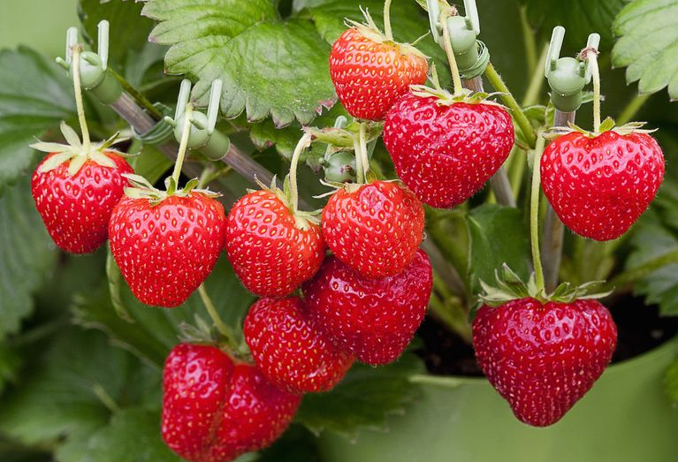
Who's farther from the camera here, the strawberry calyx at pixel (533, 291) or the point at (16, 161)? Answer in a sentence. In terms of distance to the camera, between the strawberry calyx at pixel (533, 291) and the point at (16, 161) the larger belongs to the point at (16, 161).
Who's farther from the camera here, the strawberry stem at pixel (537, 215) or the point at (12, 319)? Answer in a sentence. In terms of distance to the camera, between the strawberry stem at pixel (537, 215) and the point at (12, 319) the larger belongs to the point at (12, 319).
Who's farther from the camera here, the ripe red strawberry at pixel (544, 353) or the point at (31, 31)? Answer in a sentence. In terms of distance to the camera, between the ripe red strawberry at pixel (544, 353) and the point at (31, 31) the larger belongs to the point at (31, 31).
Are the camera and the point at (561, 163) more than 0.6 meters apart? No.
